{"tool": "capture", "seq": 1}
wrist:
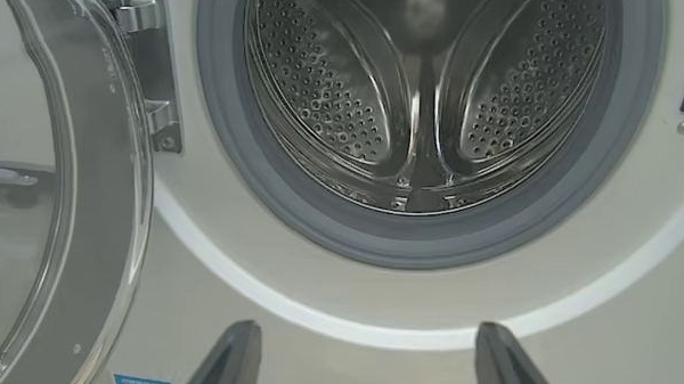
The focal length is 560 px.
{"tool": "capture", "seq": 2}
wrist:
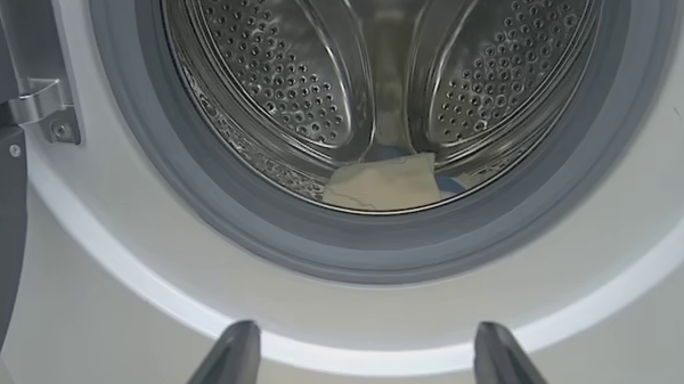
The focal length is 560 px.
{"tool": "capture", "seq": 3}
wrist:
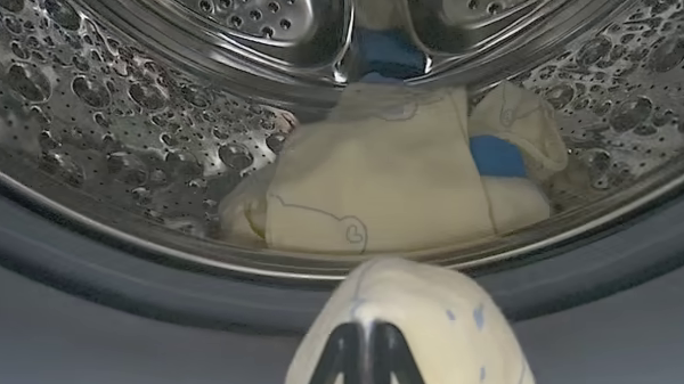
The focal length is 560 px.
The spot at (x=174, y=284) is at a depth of 212 millimetres.
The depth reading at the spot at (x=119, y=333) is 186 millimetres.
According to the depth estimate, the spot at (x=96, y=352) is 176 millimetres from the camera.
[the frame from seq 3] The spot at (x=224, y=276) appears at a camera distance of 226 millimetres.
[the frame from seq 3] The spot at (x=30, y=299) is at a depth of 173 millimetres.
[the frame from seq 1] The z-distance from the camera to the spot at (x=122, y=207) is 322 millimetres.
